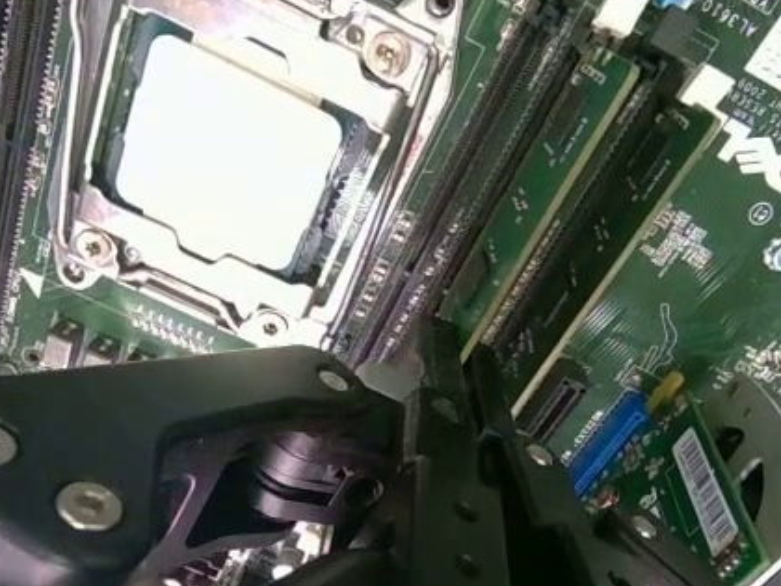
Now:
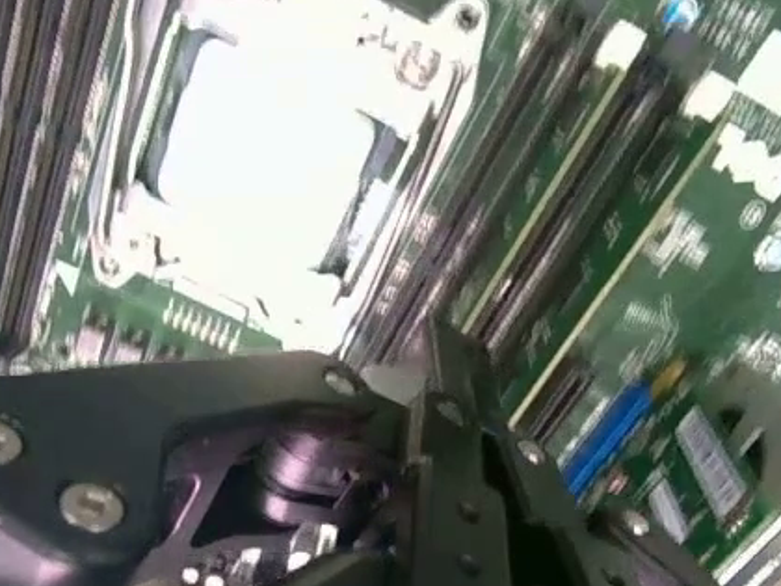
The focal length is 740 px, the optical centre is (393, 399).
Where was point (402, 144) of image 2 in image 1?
[375, 137]
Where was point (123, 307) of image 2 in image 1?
[91, 313]
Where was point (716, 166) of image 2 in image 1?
[722, 156]
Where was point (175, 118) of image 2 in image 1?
[130, 115]
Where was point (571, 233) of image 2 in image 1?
[560, 234]
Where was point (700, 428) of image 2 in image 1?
[695, 452]
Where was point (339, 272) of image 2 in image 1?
[311, 277]
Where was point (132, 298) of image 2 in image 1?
[100, 303]
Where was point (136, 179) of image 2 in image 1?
[94, 180]
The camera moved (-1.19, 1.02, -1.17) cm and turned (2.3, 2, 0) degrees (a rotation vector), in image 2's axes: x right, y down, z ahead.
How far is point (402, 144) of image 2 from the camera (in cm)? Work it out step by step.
Match in image 1: (375, 137)
Lens distortion: small
With the camera's turn undone = (375, 137) rotated by (-2.3, -2, 0) degrees = (350, 170)
Disparity in x = 350 - 402 = -52 px
Pixels from centre = 350 - 393 = -43 px
Depth = (focal length · move right - pixels from centre · move ahead) / disparity = (740 · (-1.19) - (-43) · (-1.17)) / (-52) = (-880.6 - 50.31) / (-52) = -930.91 / (-52) = 17.9 cm
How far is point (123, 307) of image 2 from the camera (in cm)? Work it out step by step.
Match in image 1: (91, 313)
Lens distortion: small
With the camera's turn undone = (91, 313) rotated by (-2.3, -2, 0) degrees = (62, 342)
Disparity in x = 62 - 123 = -61 px
Pixels from centre = 62 - 393 = -331 px
Depth = (focal length · move right - pixels from centre · move ahead) / disparity = (740 · (-1.19) - (-331) · (-1.17)) / (-61) = (-880.6 - 387.27) / (-61) = -1267.87 / (-61) = 20.8 cm
